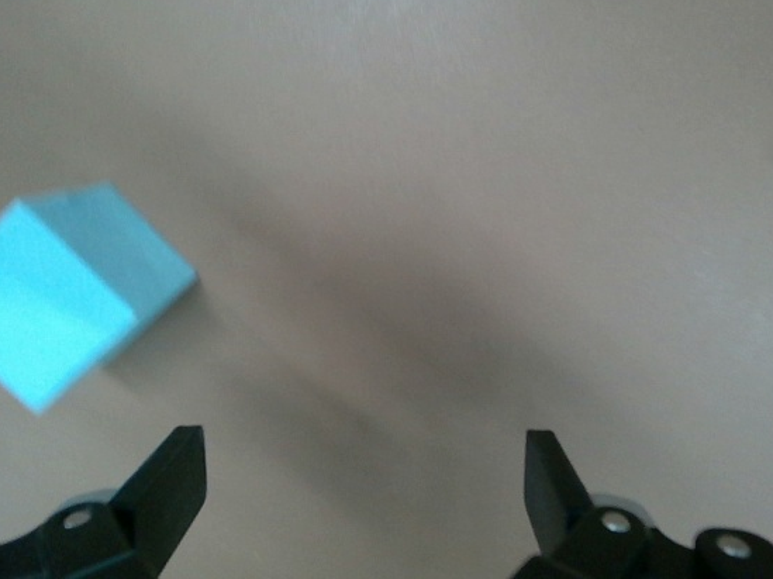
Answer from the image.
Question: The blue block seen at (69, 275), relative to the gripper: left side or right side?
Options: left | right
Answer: left

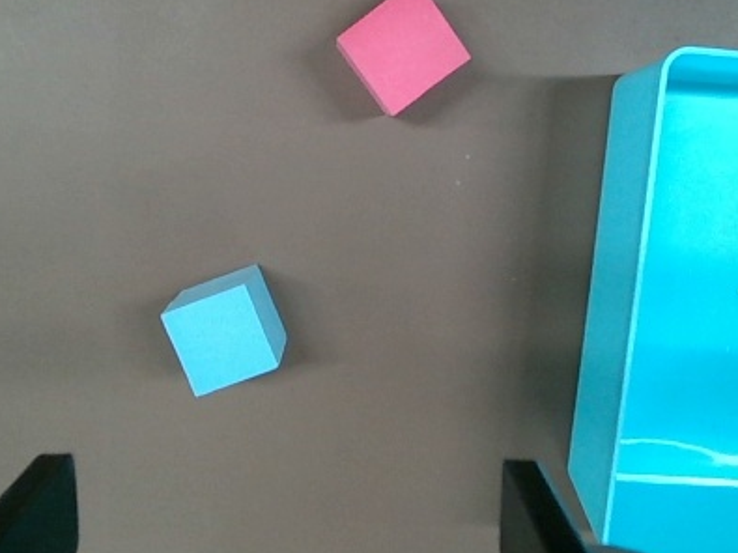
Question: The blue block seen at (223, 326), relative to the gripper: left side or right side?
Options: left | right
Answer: left

